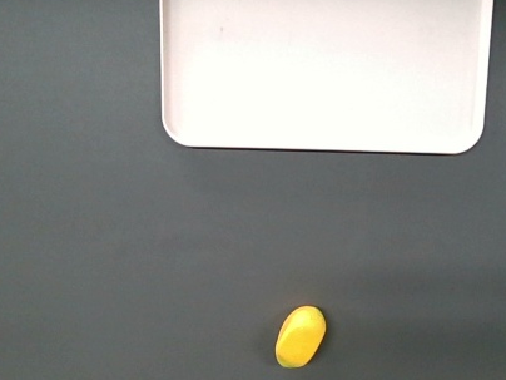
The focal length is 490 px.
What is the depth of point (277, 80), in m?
0.568
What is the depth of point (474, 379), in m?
0.625
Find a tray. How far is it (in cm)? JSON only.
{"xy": [316, 34], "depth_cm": 55.9}
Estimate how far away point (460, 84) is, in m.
0.565
